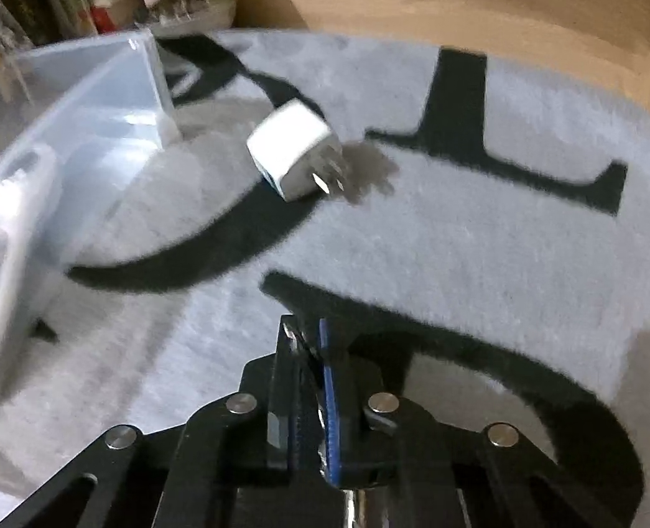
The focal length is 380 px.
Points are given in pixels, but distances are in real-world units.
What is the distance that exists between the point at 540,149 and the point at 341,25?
0.807 ft

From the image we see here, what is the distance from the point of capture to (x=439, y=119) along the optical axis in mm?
227

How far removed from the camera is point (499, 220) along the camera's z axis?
0.179m

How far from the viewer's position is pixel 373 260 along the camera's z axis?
170 millimetres

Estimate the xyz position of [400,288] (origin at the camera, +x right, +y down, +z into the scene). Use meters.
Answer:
(0.032, 0.010, 0.161)

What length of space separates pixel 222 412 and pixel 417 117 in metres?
0.214

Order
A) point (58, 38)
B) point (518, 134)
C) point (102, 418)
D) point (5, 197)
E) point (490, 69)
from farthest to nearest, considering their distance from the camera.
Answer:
point (58, 38) → point (490, 69) → point (518, 134) → point (5, 197) → point (102, 418)

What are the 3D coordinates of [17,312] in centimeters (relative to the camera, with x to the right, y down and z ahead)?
(-15.5, 2.8, 14.8)

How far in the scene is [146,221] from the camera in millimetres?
190

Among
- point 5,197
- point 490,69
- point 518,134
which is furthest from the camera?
point 490,69

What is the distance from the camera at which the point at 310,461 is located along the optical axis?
0.118 meters

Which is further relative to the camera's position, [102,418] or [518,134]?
[518,134]

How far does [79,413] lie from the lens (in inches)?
5.08

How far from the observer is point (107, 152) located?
0.220m

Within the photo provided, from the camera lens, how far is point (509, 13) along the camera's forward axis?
27.0 centimetres

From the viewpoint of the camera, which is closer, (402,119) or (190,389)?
(190,389)

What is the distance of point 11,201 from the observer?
15.7 cm

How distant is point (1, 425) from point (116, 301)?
90mm

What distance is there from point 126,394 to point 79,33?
1.258ft

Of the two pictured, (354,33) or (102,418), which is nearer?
(102,418)

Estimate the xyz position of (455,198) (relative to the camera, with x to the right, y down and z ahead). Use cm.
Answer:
(6.8, -3.3, 18.9)

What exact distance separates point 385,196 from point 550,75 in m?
0.195

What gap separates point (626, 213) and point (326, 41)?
27.1 centimetres
